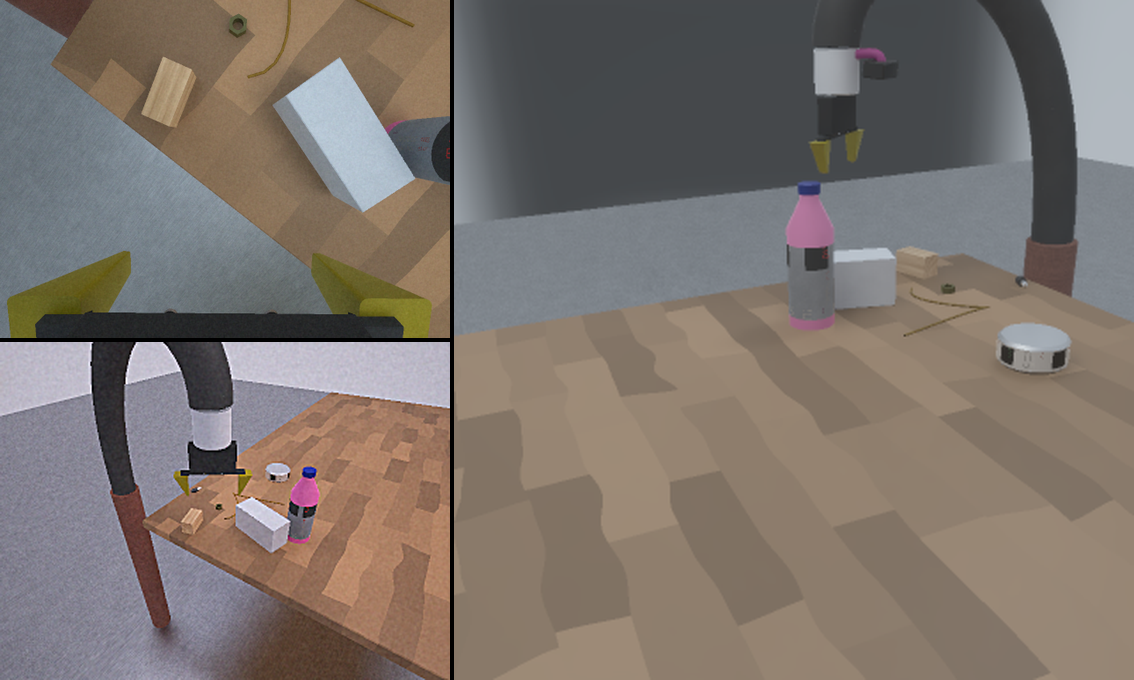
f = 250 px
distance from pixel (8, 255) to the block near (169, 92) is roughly 1.325 m
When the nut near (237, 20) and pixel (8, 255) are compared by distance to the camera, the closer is the nut near (237, 20).
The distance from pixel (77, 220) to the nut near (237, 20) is 1.113 m.
